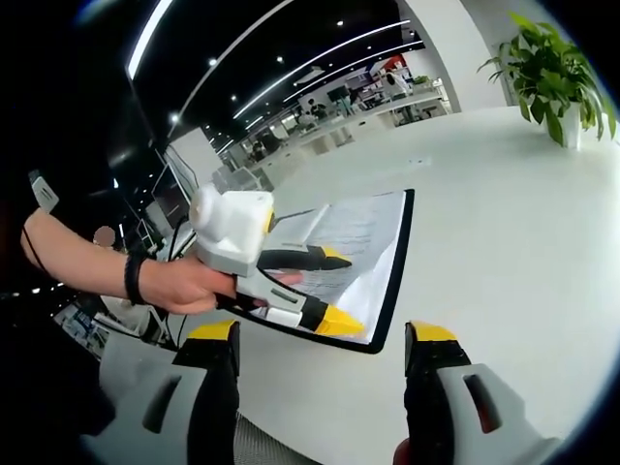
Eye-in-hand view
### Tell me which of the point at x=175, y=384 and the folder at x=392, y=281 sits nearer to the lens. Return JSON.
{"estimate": "point at x=175, y=384"}

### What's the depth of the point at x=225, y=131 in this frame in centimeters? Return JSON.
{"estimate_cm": 433.1}

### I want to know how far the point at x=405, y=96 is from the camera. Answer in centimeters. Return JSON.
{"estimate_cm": 334.0}

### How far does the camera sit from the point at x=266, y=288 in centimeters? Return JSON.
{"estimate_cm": 18.3}

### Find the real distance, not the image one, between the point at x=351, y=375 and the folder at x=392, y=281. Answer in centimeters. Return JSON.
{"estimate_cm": 12.2}

